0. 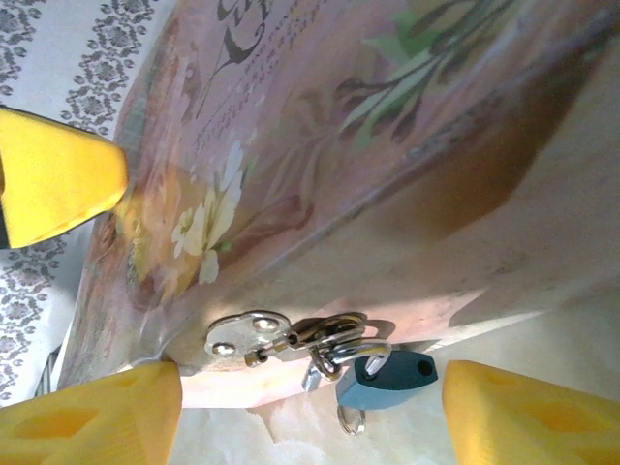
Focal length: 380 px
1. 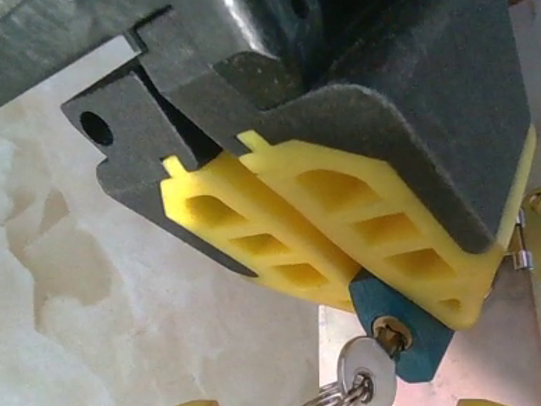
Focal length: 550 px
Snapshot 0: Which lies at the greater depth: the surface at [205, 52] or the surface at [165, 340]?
Looks like the surface at [205, 52].

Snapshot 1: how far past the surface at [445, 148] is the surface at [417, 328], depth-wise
3.3 centimetres more distance.

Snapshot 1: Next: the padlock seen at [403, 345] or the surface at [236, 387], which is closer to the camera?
The padlock seen at [403, 345] sits closer.

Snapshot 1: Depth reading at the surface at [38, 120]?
19.8 centimetres.

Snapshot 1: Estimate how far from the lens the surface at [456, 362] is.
The camera is 13.0 centimetres from the surface at [456, 362].

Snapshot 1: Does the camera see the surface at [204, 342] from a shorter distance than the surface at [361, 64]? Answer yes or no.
no

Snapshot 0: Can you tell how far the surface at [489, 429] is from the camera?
Somewhere near 7.2 centimetres.

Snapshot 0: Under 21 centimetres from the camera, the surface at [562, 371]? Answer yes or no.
yes

